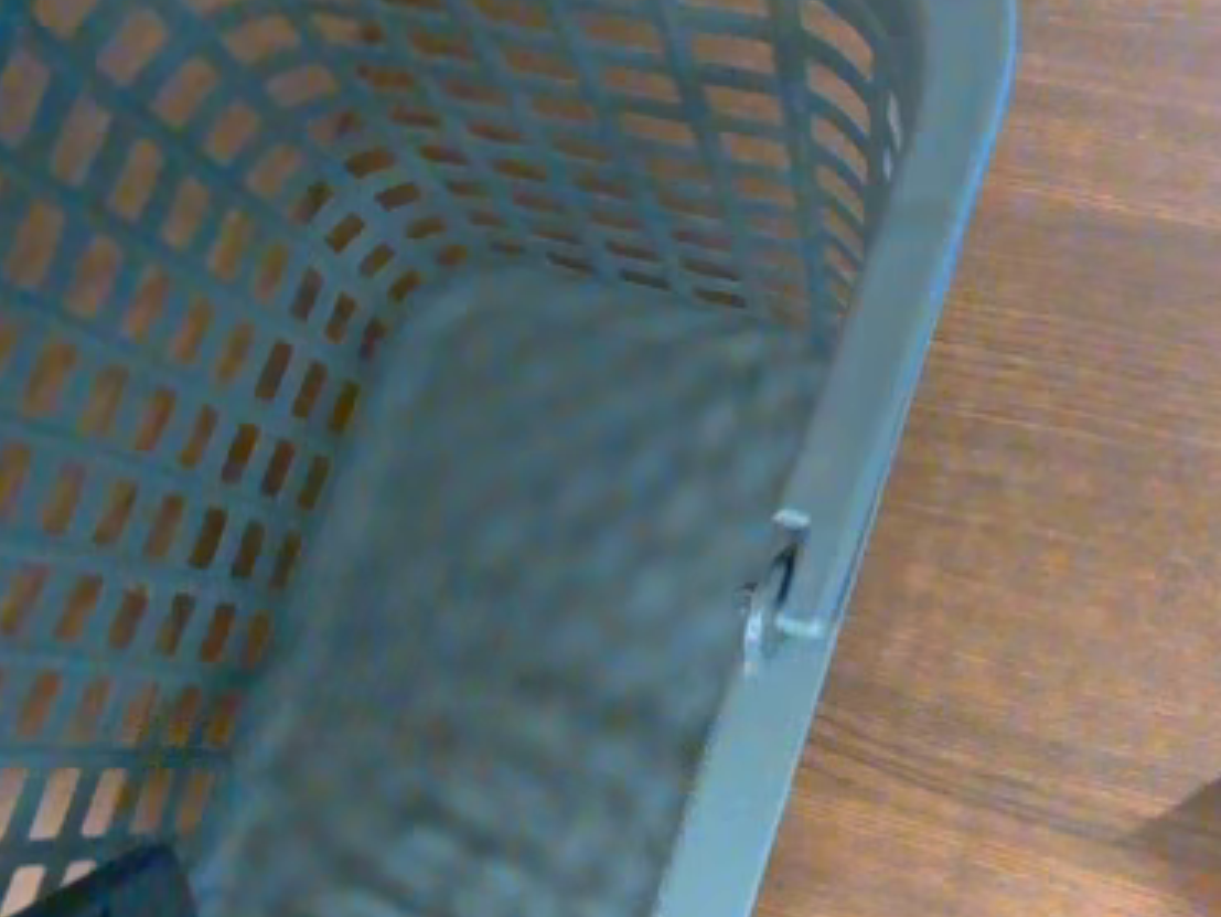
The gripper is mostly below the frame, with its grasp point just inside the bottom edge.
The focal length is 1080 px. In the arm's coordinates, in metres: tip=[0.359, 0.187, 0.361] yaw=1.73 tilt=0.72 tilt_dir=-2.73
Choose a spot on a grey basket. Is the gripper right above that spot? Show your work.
Grey basket: at (501, 418)
Where the gripper would land: (918, 806)
Gap right in the image ≈ -0.183 m
Gap up in the image ≈ 0.171 m
Image right, in the arm's axes = (cos(yaw), sin(yaw)) = (cos(1.73), sin(1.73)) = (-0.159, 0.987)
Image up, in the arm's axes = (-sin(yaw), cos(yaw)) = (-0.987, -0.159)
Move = gap right × image right + gap up × image up = -0.183 × (-0.159, 0.987) + 0.171 × (-0.987, -0.159) = (-0.140, -0.208) m
New position = tip + move = (0.359, 0.187) + (-0.140, -0.208) = (0.219, -0.021) m
Length of the move = √((-0.140)² + (-0.208)²) = 0.251 m
Lined up (within 0.02 m)? 0.251 ≥ 0.02, so no
